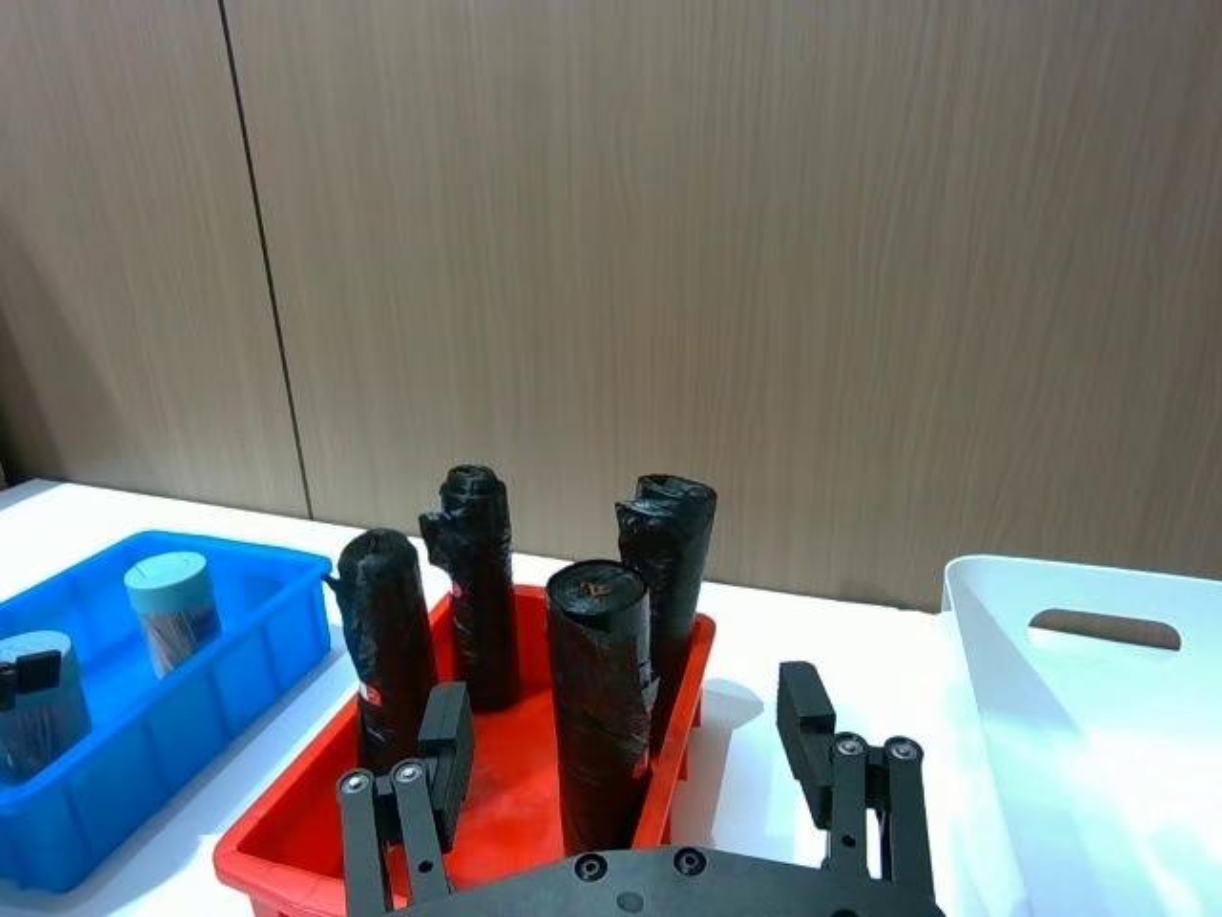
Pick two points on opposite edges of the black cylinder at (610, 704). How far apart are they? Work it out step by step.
Actual span ≈ 4.4 cm
Edges: (555, 708), (652, 702)
Apparent span = √((652 - 555)² + (708 - 702)²) = 97 px
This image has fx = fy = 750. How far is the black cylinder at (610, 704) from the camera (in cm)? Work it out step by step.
Depth = focal length × actual span / apparent span = 750 × 4.4 / 97 = 34.0 cm
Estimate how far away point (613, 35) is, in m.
0.52
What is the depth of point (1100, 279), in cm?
48.2
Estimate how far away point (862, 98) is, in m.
0.49
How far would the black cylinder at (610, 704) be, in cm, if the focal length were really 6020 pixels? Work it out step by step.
Depth = focal length × actual span / apparent span = 6020 × 4.4 / 97 = 273.1 cm
